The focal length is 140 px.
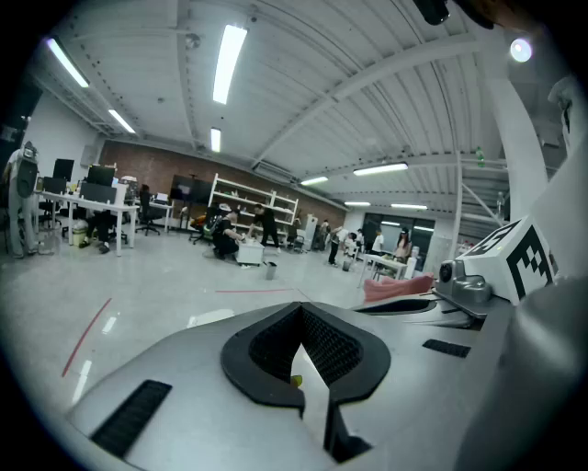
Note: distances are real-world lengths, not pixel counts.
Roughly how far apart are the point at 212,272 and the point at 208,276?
0.148 metres

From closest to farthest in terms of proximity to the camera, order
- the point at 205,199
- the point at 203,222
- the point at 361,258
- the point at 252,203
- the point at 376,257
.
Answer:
the point at 376,257 → the point at 203,222 → the point at 205,199 → the point at 252,203 → the point at 361,258

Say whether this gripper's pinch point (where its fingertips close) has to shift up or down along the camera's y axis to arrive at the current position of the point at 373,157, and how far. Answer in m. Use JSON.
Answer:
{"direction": "up", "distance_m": 1.730}

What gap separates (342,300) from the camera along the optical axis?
2057 mm

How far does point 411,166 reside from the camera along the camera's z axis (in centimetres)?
204.4

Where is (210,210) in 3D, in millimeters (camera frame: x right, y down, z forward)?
(-2074, -609, 3029)

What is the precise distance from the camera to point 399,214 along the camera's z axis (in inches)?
194.31

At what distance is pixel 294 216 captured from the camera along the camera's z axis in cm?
556.0

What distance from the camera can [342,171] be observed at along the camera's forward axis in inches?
135.78

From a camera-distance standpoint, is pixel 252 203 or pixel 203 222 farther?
pixel 252 203

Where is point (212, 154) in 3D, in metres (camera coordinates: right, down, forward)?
(-2.747, -2.662, 3.771)

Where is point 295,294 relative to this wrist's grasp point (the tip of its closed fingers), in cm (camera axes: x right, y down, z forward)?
(-2.7, 82.0, 183.6)

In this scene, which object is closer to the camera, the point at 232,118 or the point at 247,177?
the point at 232,118

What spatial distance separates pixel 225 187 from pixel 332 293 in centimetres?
433.5

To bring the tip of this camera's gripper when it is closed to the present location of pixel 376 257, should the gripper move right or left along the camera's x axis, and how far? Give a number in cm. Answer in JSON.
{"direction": "right", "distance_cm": 158.3}

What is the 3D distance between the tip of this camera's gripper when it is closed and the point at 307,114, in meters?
2.496

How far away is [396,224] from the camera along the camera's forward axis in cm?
516.4

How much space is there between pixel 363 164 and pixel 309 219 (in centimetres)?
306.6

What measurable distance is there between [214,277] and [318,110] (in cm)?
284.0

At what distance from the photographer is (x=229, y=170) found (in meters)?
4.211

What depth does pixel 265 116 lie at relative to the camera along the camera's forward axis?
2.068 metres

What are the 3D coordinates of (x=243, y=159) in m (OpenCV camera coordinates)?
(-1.727, -2.484, 4.073)

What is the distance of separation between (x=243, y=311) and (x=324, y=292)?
140.2 centimetres

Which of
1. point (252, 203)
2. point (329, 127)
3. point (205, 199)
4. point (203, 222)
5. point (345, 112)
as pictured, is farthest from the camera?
point (252, 203)

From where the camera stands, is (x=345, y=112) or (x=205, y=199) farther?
(x=205, y=199)

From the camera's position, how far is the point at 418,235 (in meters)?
4.494

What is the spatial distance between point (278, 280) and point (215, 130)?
3043 mm
